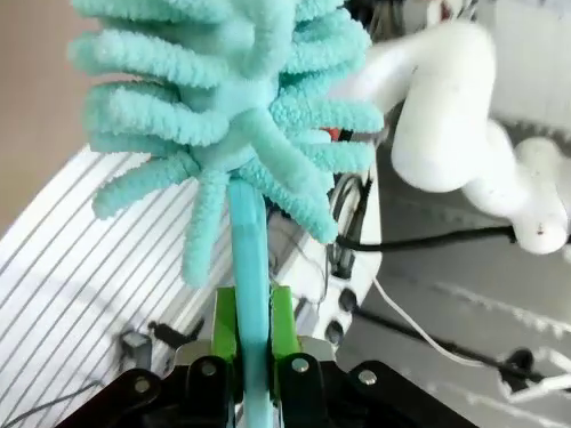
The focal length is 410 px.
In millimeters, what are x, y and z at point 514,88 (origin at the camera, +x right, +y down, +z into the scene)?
(1968, -1060, 3057)

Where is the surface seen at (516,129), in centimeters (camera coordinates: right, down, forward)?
(209.3, -75.2, 328.7)

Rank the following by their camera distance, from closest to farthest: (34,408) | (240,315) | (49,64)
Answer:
1. (240,315)
2. (49,64)
3. (34,408)

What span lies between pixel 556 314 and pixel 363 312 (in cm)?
183.5

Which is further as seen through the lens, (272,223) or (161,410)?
(272,223)

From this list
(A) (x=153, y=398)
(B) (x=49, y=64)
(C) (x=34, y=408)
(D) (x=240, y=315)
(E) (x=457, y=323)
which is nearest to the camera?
(A) (x=153, y=398)

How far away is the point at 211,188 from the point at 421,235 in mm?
2973

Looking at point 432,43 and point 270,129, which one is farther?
point 432,43

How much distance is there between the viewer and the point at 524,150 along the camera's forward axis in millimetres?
678

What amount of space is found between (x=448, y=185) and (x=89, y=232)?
1.528ft

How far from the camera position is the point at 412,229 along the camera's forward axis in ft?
9.641

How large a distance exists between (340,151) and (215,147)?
0.037m

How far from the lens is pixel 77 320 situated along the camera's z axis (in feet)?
1.692

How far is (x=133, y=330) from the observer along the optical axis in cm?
61.7

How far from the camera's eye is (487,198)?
24.35 inches

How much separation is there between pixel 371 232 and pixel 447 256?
1.850 metres

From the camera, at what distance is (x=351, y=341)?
2561 millimetres

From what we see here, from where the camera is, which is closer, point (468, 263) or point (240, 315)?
point (240, 315)

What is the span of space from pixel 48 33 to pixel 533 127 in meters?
3.901

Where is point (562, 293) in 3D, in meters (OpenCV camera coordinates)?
(1.873, 0.532, 2.322)

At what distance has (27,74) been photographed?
0.828ft

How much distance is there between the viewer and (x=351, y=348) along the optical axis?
8.303 ft

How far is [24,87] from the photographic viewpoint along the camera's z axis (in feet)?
0.830
